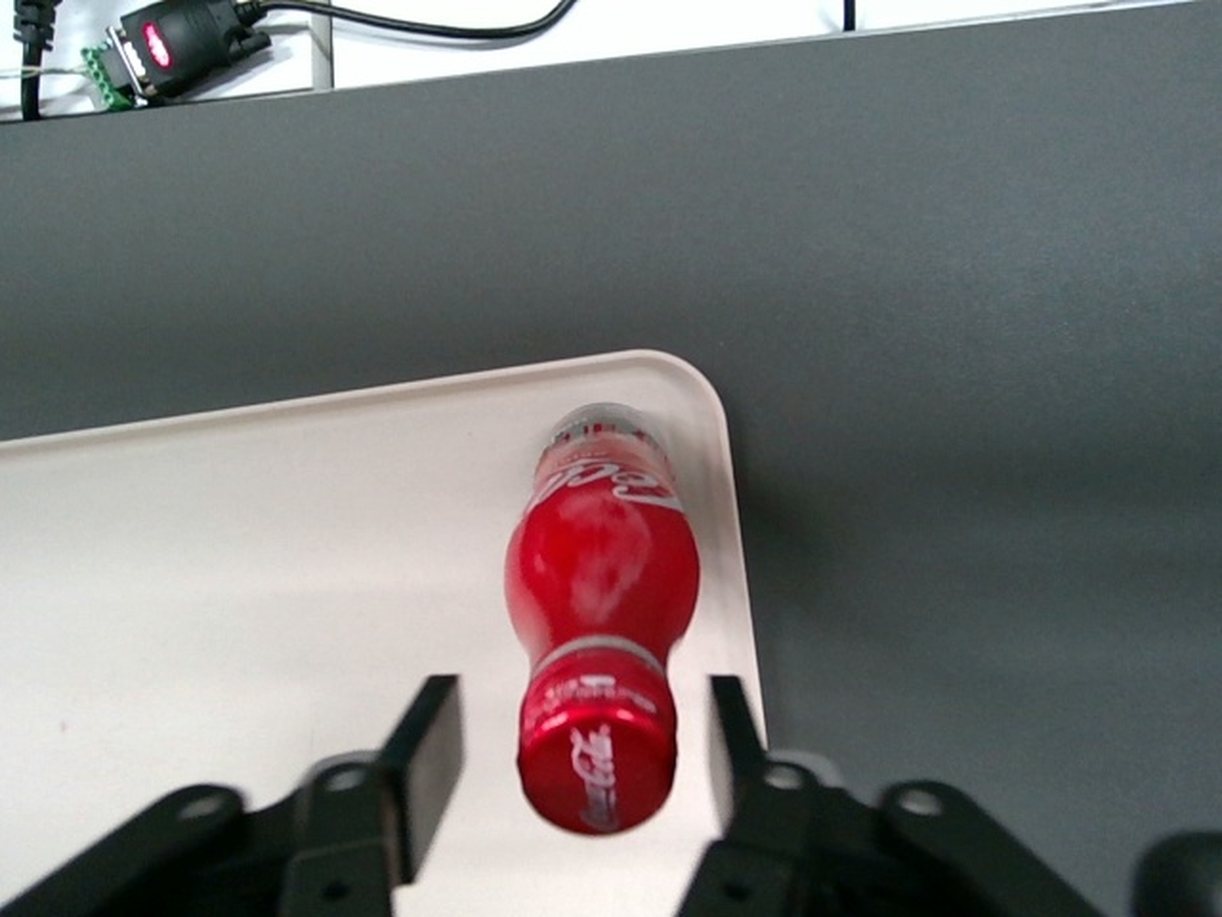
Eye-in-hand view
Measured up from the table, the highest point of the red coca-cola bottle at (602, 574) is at 7 inches.
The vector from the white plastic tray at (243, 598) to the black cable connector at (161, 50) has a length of 10 inches.
